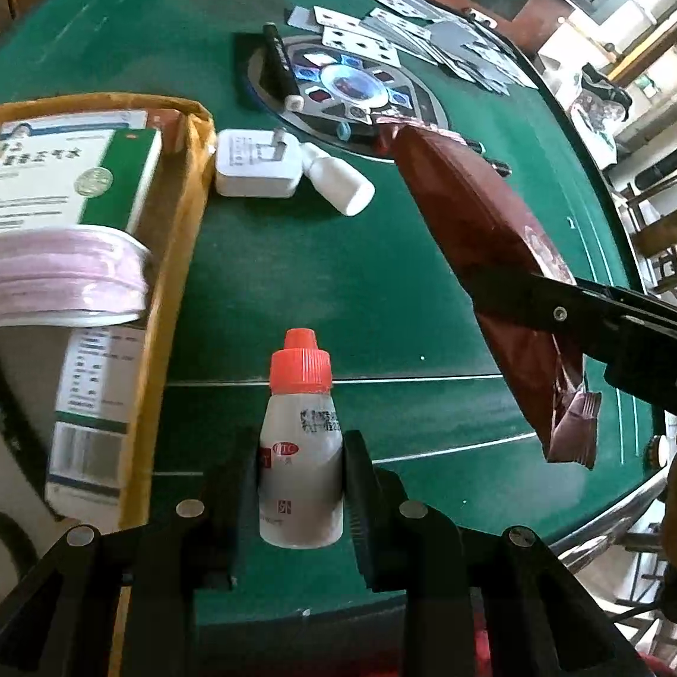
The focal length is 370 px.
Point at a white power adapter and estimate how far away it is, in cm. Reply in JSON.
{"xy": [258, 163], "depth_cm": 18.8}
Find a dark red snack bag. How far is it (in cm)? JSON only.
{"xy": [479, 222], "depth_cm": 11.6}
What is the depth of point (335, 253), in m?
0.215
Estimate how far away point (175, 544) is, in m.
0.066
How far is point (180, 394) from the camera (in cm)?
17.7
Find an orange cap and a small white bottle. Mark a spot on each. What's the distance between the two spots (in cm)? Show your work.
Orange cap: at (297, 367), depth ≈ 11.4 cm
Small white bottle: at (301, 437), depth ≈ 10.5 cm
Gap in the image plane ≈ 2.0 cm
Depth gap = 11.4 − 10.5 = 0.9 cm
Total distance = √(gap in the image plane² + depth gap²) = √(2.0² + 0.9²) = 2.2 cm
